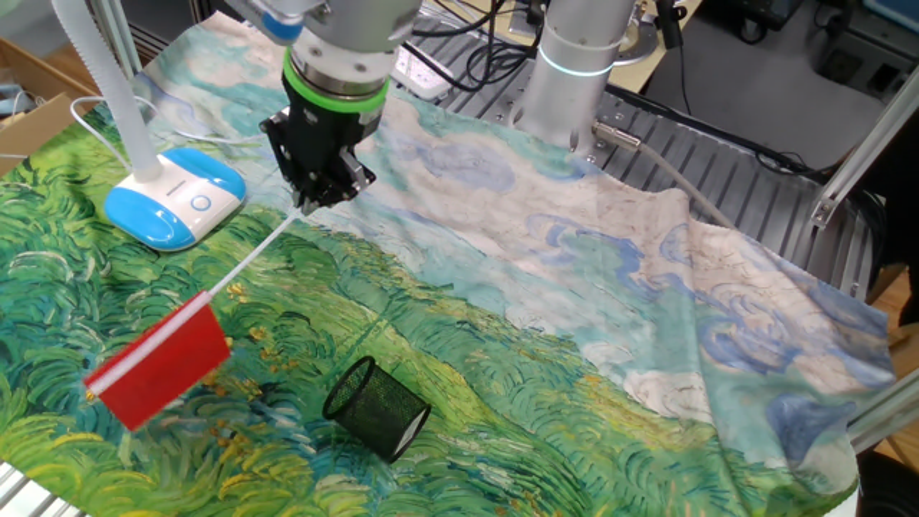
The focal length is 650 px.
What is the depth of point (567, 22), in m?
0.96
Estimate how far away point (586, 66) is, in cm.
100.7
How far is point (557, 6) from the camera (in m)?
0.97
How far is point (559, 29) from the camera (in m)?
0.98
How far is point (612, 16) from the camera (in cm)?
94.1
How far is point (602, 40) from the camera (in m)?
0.97
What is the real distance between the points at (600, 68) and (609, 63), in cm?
1.9
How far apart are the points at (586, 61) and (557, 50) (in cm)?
4.7
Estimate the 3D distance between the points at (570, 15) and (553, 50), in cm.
6.9
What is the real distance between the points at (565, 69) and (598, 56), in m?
0.05
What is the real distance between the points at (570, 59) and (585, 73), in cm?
3.4
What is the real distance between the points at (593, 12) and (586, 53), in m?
0.07
